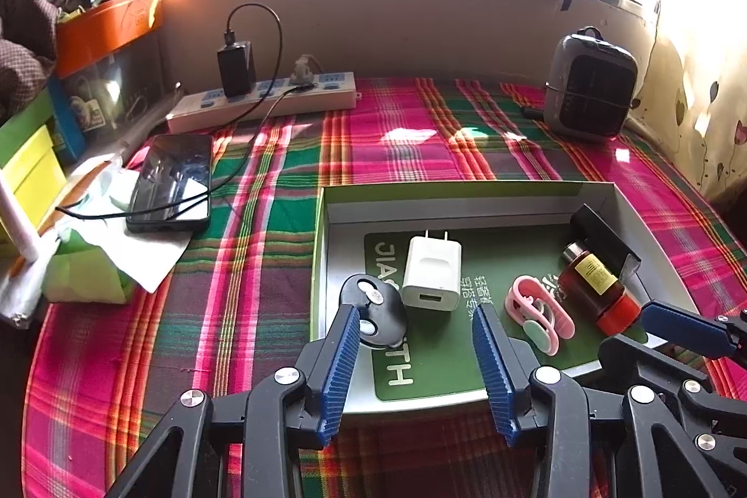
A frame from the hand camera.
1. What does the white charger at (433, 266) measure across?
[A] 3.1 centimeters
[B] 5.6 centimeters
[A]
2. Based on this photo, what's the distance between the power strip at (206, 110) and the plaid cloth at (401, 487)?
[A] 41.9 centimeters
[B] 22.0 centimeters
[A]
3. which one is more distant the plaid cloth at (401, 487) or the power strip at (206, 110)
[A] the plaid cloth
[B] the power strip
[B]
